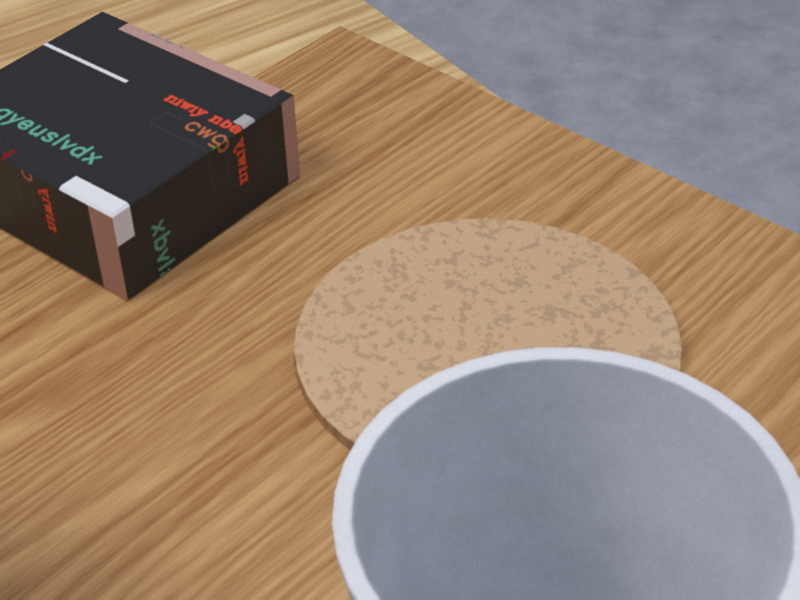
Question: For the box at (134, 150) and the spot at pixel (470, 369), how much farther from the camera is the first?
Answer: Just about 15 cm.

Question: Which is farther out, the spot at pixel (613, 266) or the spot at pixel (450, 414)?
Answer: The spot at pixel (613, 266) is deeper.

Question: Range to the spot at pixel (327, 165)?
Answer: 47 cm, roughly.

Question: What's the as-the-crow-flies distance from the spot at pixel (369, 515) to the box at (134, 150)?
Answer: approx 19 cm

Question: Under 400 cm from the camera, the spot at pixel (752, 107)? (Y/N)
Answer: Y.

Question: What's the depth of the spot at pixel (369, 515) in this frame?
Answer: Maybe 26 cm.

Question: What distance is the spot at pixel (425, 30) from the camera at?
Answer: Its depth is about 204 cm.

